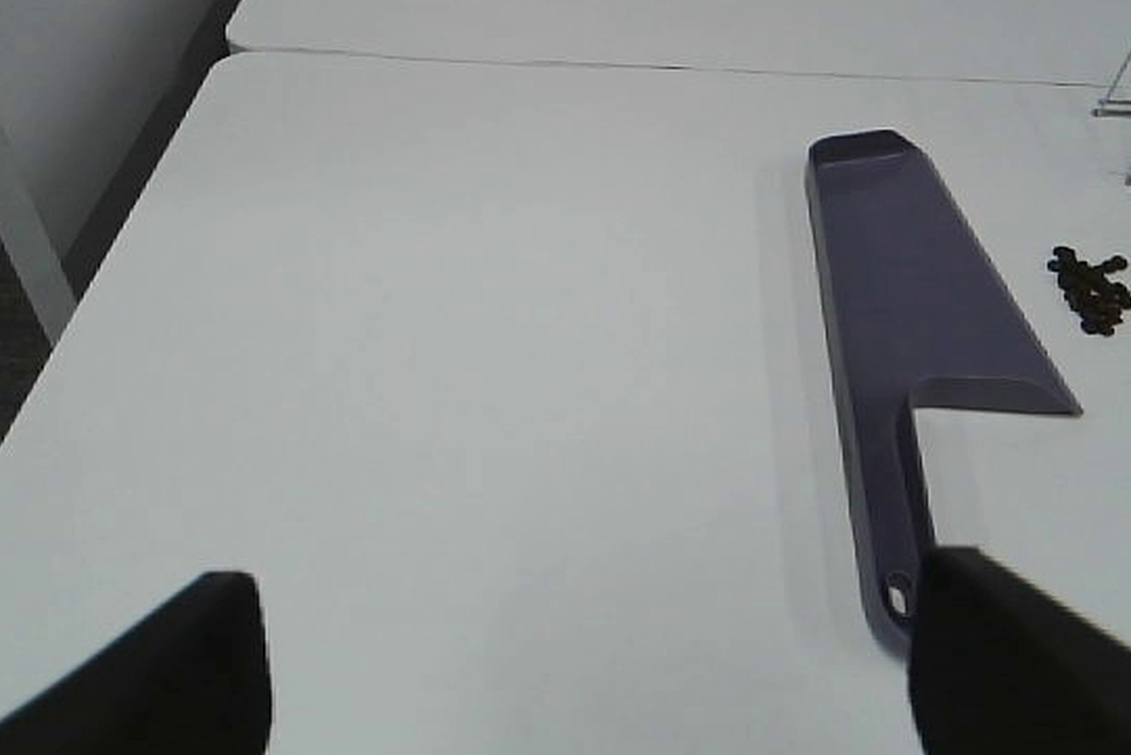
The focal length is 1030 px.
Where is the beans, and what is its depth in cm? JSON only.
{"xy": [1094, 289], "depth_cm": 56.3}
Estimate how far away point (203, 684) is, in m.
0.100
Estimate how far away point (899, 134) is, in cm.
65.6
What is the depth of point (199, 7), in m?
0.879
